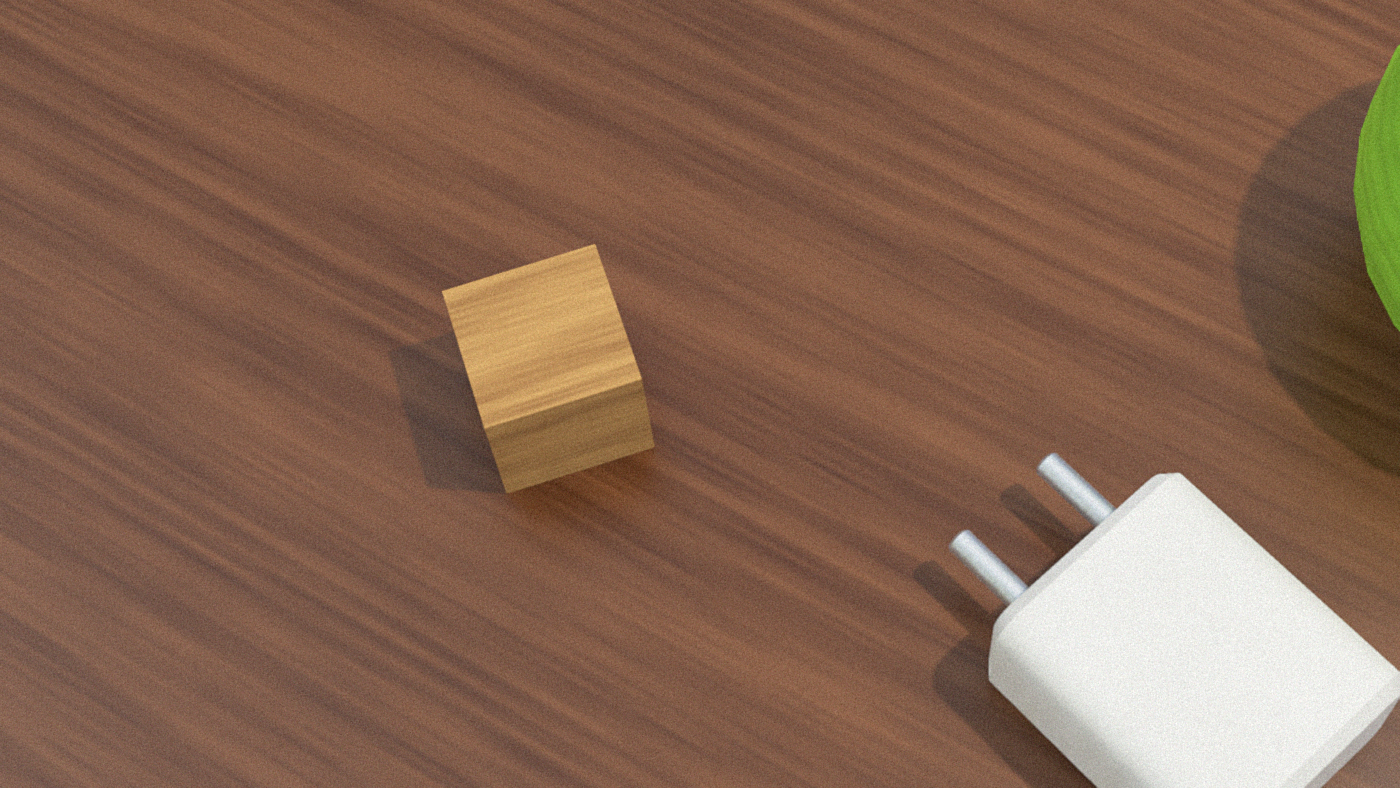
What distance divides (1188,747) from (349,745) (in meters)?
0.13

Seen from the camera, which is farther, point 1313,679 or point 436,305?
point 436,305

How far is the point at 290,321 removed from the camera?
1.313ft

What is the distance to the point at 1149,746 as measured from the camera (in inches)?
13.09

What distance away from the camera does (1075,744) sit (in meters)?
0.35

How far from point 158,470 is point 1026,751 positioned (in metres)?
0.15

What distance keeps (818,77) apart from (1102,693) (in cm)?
13.2

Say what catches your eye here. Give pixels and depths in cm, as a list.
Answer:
- cube [550,368]: 36.5 cm

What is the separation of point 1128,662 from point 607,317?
0.317 feet

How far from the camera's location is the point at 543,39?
422mm

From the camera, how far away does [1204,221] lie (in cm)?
39.8

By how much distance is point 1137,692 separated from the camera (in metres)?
0.34

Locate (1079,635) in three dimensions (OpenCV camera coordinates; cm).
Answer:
(5.5, 3.5, 34.0)

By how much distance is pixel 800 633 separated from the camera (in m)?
0.37

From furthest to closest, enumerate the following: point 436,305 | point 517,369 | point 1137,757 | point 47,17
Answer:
point 47,17 → point 436,305 → point 517,369 → point 1137,757

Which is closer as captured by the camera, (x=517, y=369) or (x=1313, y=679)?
(x=1313, y=679)

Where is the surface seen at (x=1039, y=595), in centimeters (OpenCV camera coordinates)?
(5.0, 3.0, 34.3)

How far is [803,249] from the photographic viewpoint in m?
0.40
